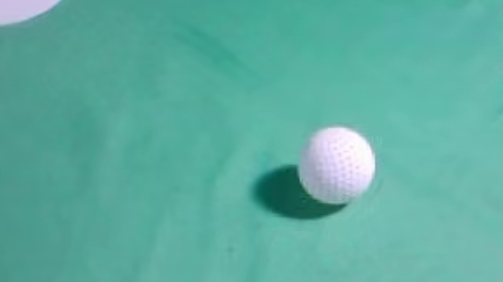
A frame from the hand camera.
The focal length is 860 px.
Would you mind estimating how wide the ball at (335,163) is?
A) 26 mm
B) 39 mm
B)
Tell me how far into the scene the ball at (335,163) sits, measured from the camera.
A) 700 mm
B) 439 mm
C) 276 mm
D) 173 mm
B)
